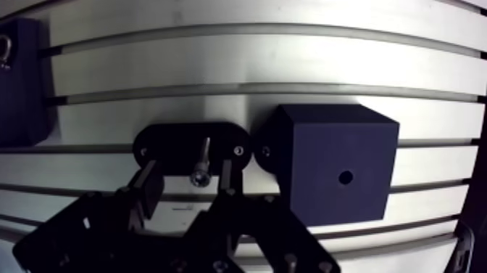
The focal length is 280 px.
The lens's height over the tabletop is 9.0 inches.
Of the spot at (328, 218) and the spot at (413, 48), the spot at (413, 48) is lower.
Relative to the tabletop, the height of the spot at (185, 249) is 6.2 inches.
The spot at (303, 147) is 2.8 inches above the tabletop.
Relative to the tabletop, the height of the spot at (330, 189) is 2.8 inches.
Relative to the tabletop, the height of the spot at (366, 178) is 2.8 inches.
